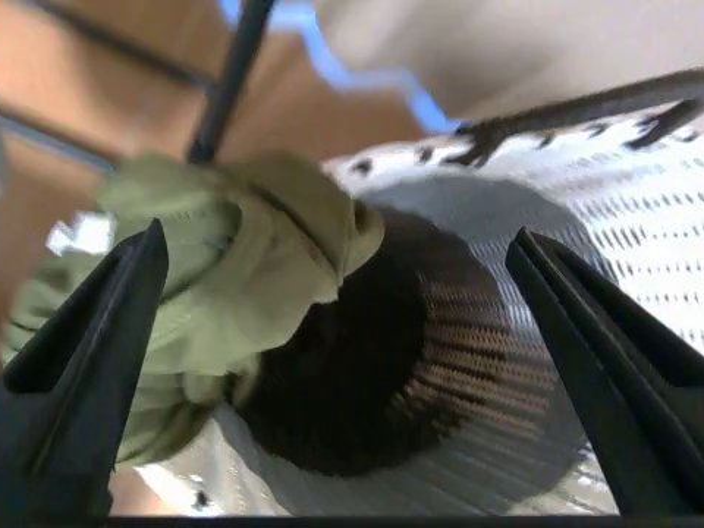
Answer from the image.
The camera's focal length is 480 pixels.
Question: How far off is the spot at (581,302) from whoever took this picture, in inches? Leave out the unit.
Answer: 4.7

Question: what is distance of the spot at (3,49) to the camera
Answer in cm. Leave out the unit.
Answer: 52.3

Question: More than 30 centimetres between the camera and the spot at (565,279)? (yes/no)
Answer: no

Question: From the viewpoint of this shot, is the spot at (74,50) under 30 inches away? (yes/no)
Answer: yes

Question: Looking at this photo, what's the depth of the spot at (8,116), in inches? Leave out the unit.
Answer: 20.7

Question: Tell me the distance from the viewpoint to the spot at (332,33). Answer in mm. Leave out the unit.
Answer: 690

